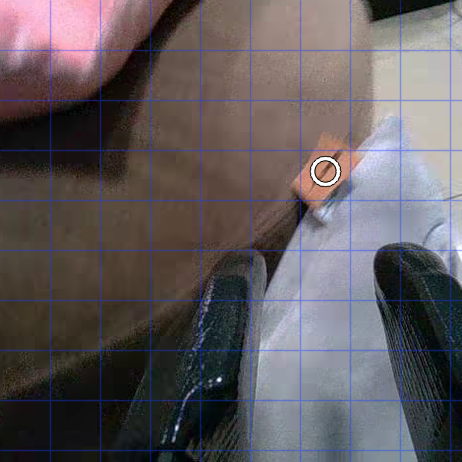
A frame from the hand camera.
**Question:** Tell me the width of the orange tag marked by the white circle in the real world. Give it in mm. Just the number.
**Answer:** 48

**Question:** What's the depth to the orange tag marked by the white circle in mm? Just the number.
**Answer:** 272

